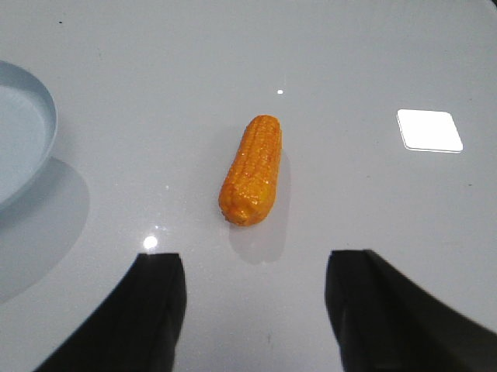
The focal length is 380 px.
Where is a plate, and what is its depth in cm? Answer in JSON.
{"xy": [28, 112], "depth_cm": 41.7}
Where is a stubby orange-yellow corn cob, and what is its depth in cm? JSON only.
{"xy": [247, 195], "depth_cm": 31.0}
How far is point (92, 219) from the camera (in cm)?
34.1
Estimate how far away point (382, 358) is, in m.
0.076
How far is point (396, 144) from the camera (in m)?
0.413
